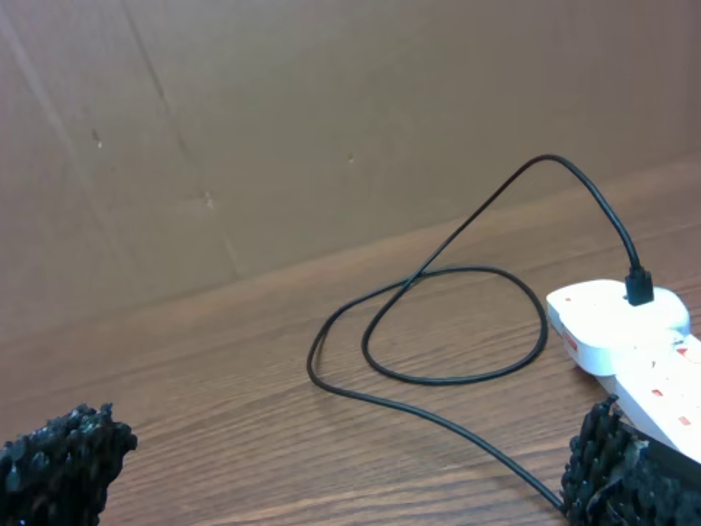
### Is the white adapter located at [692, 402] to your left, gripper-wise?
No

### Would the connector located at [640, 294] remain out ahead of the end effector after it moves 100 millimetres forward?
Yes

### is the connector located at [640, 294] left of the jaws
No

### How far ahead of the fingertips, along the gripper's axis, is the white adapter located at [692, 402] (millimeters)? A rough figure will do.
130 millimetres

